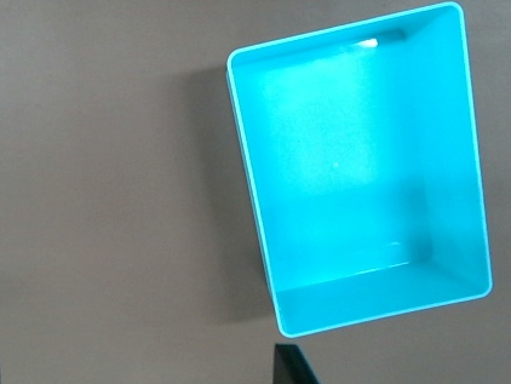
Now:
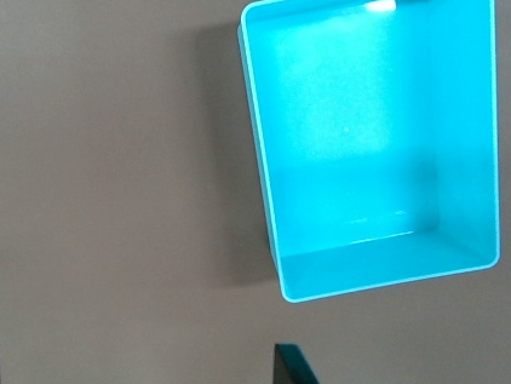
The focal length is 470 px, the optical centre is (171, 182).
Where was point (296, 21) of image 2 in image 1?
[281, 63]
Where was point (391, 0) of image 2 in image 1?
[373, 40]
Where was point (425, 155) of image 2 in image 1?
[414, 187]
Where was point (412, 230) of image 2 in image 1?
[406, 261]
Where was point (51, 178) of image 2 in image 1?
[49, 220]
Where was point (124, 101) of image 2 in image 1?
[118, 143]
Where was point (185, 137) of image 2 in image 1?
[179, 176]
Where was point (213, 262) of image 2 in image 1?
[211, 298]
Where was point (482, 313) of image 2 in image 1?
[482, 342]
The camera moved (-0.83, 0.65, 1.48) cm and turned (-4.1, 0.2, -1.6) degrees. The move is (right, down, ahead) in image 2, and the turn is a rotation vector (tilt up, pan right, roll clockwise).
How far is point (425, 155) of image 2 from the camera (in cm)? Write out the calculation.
Same point in image 1: (414, 187)
Lens distortion: small
Corrected for the turn = (414, 187) rotated by (4.1, -0.2, 1.6) degrees = (412, 160)
Parallax in x = 412 - 425 = -13 px
Pixels from centre = 412 - 171 = 241 px
Depth = (focal length * move right - pixels from centre * move ahead) / parallax = (470 * (-0.83) - 241 * 1.48) / (-13) = (-390.1 - 356.68) / (-13) = -746.78 / (-13) = 57.4 cm
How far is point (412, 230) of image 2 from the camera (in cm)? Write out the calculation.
Same point in image 1: (406, 261)
Lens distortion: small
Corrected for the turn = (406, 261) rotated by (4.1, -0.2, 1.6) degrees = (400, 233)
Parallax in x = 400 - 412 = -12 px
Pixels from centre = 400 - 171 = 229 px
Depth = (focal length * move right - pixels from centre * move ahead) / parallax = (470 * (-0.83) - 229 * 1.48) / (-12) = (-390.1 - 338.92) / (-12) = -729.02 / (-12) = 60.8 cm
